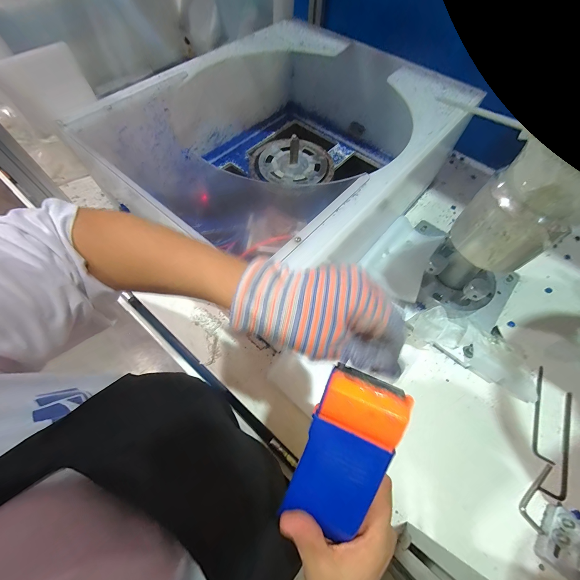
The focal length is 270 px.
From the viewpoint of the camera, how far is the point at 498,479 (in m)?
0.37

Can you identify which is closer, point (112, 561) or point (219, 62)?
point (112, 561)

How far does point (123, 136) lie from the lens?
0.39 meters

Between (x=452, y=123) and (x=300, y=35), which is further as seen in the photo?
(x=300, y=35)

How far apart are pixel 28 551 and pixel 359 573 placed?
0.21 meters

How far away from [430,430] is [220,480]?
1.070 feet

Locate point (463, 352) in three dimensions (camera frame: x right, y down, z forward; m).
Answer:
(0.282, 0.101, 0.434)

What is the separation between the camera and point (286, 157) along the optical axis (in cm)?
55.3

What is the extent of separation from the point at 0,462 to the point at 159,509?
101mm

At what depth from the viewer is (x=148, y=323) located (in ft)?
1.59

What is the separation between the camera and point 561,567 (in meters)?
0.32

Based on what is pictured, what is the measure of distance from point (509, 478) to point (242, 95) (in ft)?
2.74

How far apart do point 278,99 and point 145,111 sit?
1.286ft

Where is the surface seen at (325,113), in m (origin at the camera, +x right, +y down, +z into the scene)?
(0.093, -0.454, 0.689)

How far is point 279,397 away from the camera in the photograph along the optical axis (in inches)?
16.02

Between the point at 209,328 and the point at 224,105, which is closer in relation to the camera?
the point at 209,328

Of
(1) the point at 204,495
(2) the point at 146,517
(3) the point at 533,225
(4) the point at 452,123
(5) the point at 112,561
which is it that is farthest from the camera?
(4) the point at 452,123

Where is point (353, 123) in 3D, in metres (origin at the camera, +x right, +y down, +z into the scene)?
(0.155, -0.409, 0.658)

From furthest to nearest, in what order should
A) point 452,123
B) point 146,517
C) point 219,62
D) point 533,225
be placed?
point 219,62 > point 452,123 > point 533,225 > point 146,517

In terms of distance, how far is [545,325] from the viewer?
468mm

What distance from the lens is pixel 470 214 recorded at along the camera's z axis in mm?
358

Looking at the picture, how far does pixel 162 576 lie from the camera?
0.17m

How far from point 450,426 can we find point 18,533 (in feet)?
1.55
